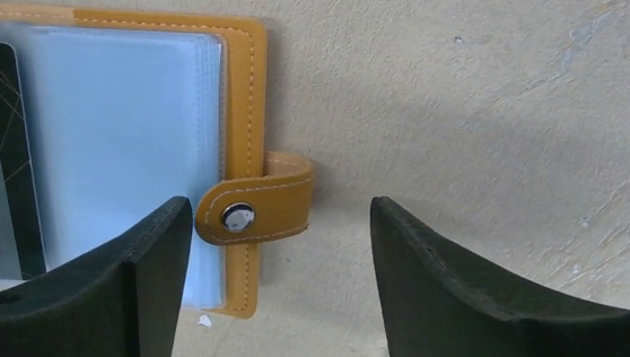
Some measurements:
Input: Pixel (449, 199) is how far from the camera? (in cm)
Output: 17.1 centimetres
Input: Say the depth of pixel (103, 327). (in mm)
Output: 76 millimetres
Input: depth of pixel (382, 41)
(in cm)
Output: 14.9 centimetres
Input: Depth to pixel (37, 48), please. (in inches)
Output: 5.3 inches
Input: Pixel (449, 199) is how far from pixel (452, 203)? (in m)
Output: 0.002 metres
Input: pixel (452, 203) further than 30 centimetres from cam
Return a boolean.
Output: False
